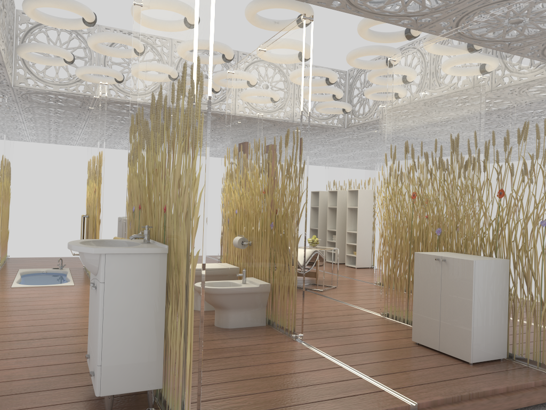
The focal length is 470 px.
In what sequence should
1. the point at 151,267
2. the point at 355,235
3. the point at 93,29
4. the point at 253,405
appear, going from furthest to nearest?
the point at 355,235, the point at 93,29, the point at 253,405, the point at 151,267

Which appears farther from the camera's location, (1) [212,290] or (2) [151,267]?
(1) [212,290]

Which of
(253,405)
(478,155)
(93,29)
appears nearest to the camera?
(253,405)

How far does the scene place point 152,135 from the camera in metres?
2.80

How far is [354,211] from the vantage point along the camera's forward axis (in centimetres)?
916

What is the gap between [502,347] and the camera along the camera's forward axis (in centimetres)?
340

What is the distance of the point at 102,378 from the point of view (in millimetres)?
2224

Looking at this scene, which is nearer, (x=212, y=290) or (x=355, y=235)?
(x=212, y=290)

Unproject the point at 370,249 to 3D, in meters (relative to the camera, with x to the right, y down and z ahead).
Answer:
(1.83, 0.84, 8.90)

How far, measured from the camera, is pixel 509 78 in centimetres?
349

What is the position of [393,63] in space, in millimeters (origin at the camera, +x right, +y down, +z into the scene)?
(1198, -1404, 4689)

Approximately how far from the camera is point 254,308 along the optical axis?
417cm

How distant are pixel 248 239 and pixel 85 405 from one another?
2.46 meters

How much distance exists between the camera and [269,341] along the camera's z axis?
12.1ft

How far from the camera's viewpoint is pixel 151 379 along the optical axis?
2.32 meters

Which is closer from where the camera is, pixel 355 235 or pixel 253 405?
pixel 253 405

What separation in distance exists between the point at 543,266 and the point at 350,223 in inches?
233

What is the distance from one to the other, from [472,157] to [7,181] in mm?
7048

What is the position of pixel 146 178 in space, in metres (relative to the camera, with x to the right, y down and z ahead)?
(-0.78, -0.17, 2.93)

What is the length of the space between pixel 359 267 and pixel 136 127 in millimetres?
6265

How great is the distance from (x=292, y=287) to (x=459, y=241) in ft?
4.65

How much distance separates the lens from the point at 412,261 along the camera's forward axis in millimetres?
4343

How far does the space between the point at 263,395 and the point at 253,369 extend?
1.39 feet
